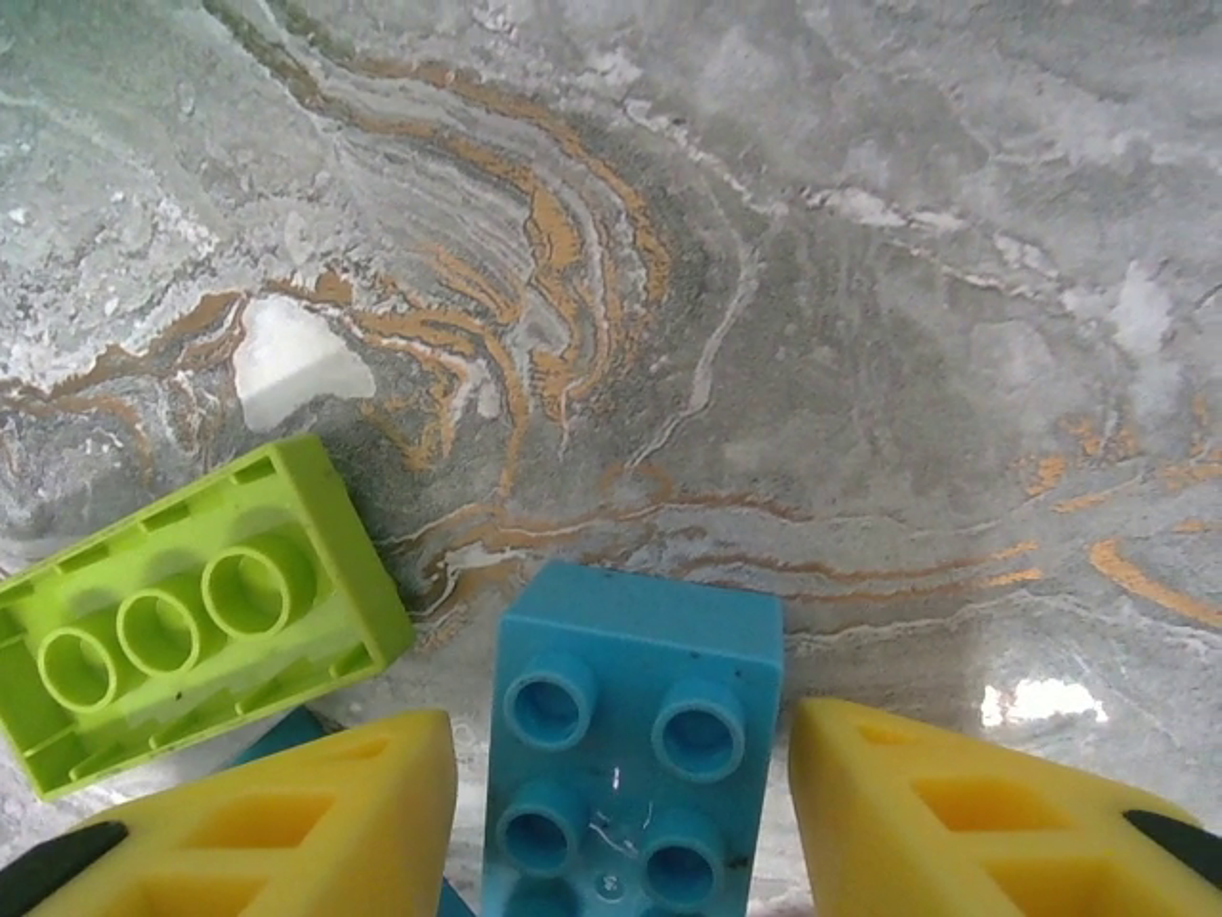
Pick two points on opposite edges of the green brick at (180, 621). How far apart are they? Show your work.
Real span ≈ 3.1 cm
Edges: (127, 518), (234, 725)
Span in pixels = sqrt((234 - 127)^2 + (725 - 518)^2) = 233 px
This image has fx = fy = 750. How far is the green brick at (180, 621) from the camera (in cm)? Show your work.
Distance from the camera = focal length * real span / span in pixels = 750 * 3.1 / 233 = 10.0 cm
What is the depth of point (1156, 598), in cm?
8.6
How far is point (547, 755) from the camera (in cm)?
8.3
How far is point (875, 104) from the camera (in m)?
0.082
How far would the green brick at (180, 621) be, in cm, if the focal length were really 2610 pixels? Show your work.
Distance from the camera = focal length * real span / span in pixels = 2610 * 3.1 / 233 = 34.7 cm
